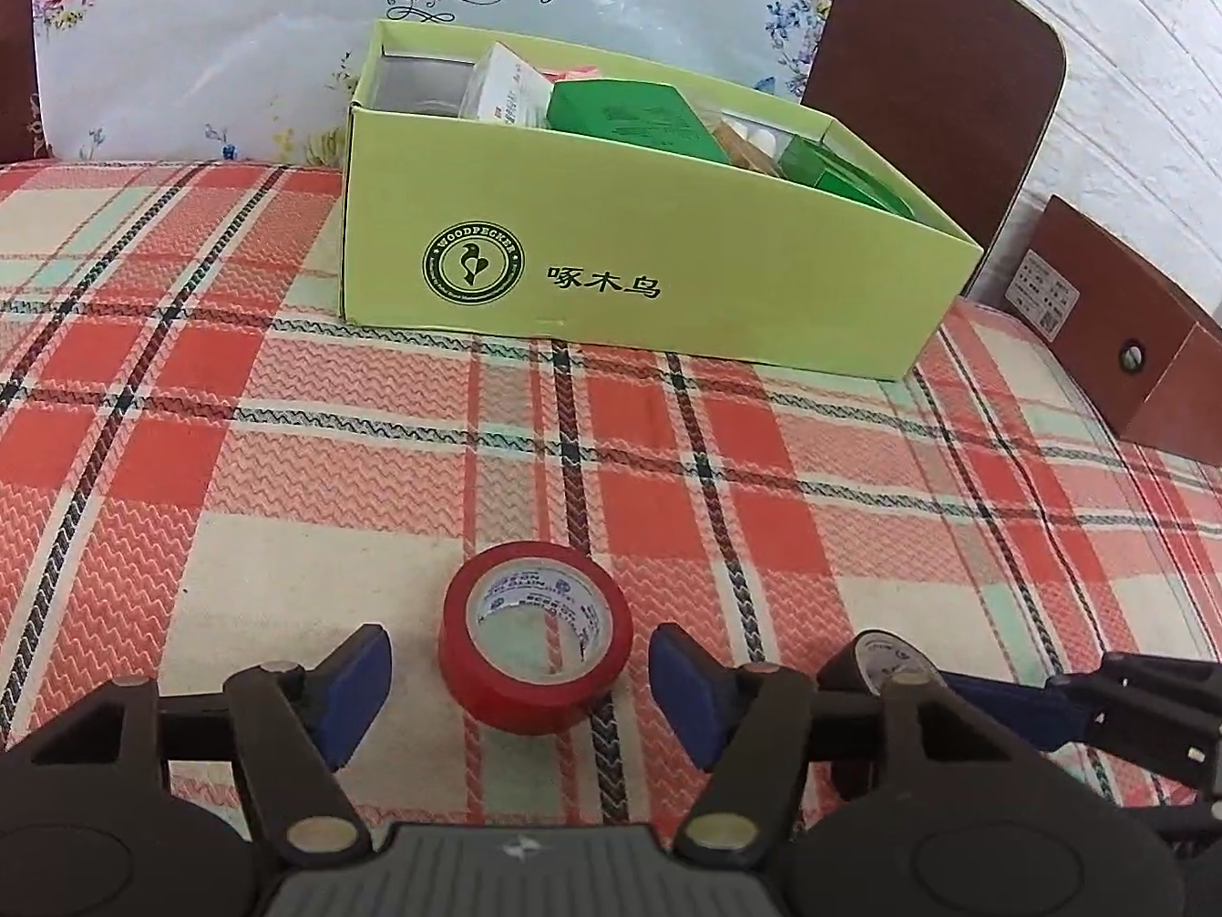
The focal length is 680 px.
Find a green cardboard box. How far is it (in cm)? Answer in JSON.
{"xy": [472, 227], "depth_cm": 22.6}
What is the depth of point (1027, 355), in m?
0.384
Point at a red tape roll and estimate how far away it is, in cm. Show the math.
Pixel: (548, 577)
Edge pixels: (524, 733), (546, 542)
Span in the image = √((546 − 524)² + (733 − 542)²) = 192 px
Real span ≈ 4.8 cm
Distance from the camera = focal length × real span ÷ span in the image = 680 × 4.8 ÷ 192 = 17.0 cm
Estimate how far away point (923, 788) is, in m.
0.060
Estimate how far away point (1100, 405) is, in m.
0.362
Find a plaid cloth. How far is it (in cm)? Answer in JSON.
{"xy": [97, 428], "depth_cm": 19.2}
